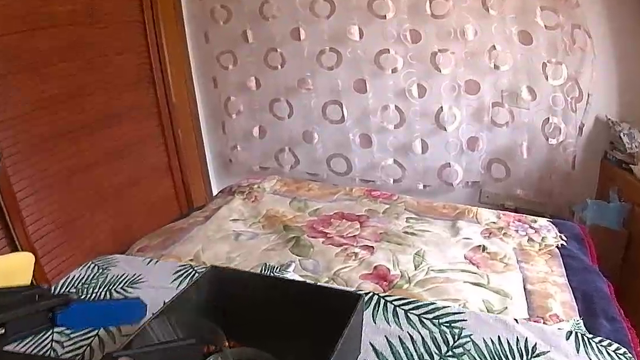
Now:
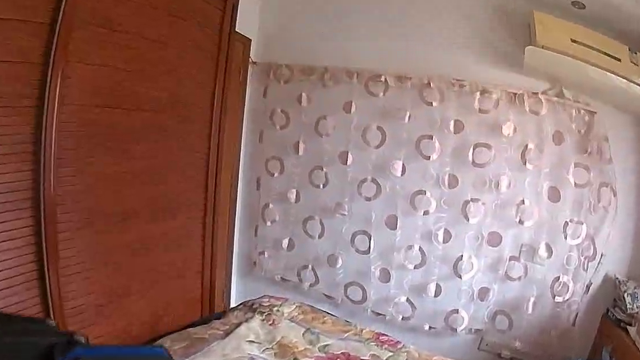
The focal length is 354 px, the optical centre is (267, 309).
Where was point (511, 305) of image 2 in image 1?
[505, 152]
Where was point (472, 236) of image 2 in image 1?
[448, 86]
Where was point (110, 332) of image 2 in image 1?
[85, 248]
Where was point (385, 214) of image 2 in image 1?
[352, 80]
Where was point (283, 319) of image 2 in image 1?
[266, 193]
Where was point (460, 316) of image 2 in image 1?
[454, 170]
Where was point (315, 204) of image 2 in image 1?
[277, 86]
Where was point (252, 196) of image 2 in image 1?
[212, 95]
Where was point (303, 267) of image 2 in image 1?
[279, 151]
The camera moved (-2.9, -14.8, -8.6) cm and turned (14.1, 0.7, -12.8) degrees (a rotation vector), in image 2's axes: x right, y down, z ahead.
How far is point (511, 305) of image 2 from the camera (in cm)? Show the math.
Same point in image 1: (505, 152)
Lens distortion: too large to triangulate
Depth by eye ~ 166.3 cm
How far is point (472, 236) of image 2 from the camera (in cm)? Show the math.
Same point in image 1: (448, 86)
Lens distortion: too large to triangulate
Depth by eye ~ 169.5 cm
